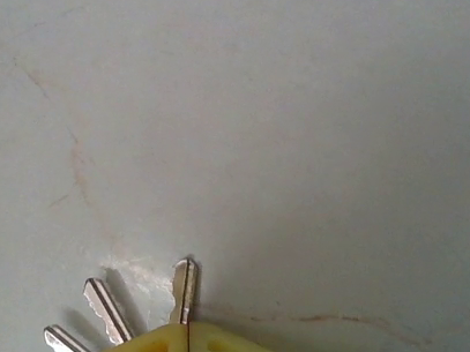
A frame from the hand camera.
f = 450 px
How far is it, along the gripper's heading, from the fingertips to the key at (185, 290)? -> 6 mm forward.
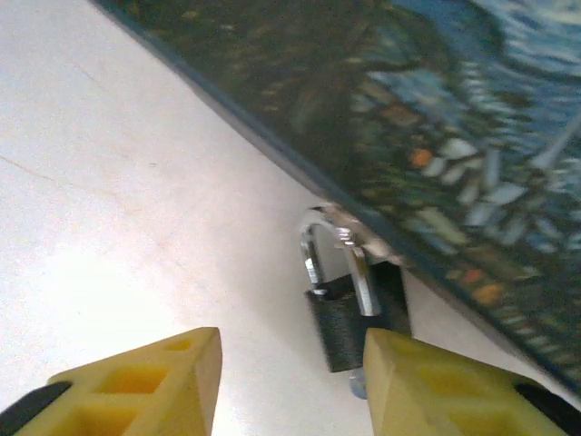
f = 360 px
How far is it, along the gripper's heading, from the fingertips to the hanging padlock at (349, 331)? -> 12 mm forward.
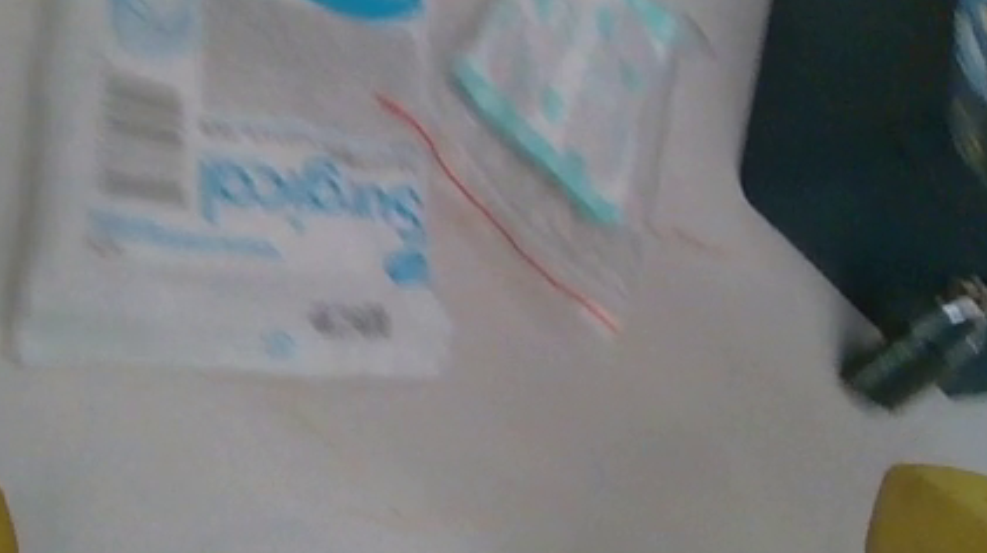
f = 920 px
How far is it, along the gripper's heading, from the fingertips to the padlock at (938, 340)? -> 195 mm forward.
